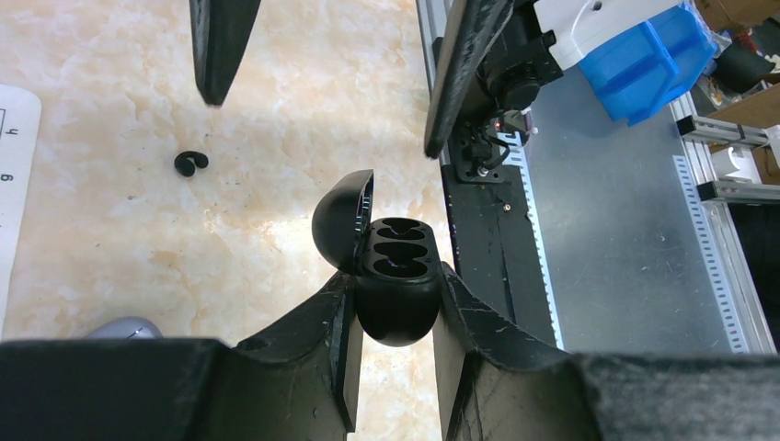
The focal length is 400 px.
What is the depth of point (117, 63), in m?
0.346
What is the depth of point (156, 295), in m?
0.311
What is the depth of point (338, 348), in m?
0.082
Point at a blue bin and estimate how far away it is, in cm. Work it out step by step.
Position in the image: (643, 68)
Opposite edges: (599, 98), (707, 29)
Apparent span = √((707 - 599)² + (98 - 29)²) = 128 px
Real span ≈ 18.6 cm
Distance from the camera = focal length · real span / apparent span = 400 · 18.6 / 128 = 58.1 cm
